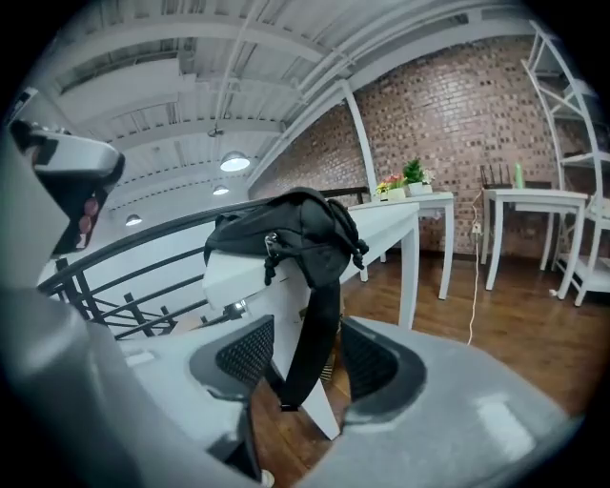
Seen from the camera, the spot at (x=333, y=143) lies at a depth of 204.7 centimeters.
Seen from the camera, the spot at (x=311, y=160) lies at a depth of 255.9 centimeters.
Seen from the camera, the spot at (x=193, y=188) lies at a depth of 442.8 centimeters.
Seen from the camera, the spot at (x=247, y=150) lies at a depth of 359.7 centimeters.
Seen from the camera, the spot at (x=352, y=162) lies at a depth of 193.8 centimeters.
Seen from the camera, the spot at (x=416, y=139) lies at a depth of 117.5 centimeters.
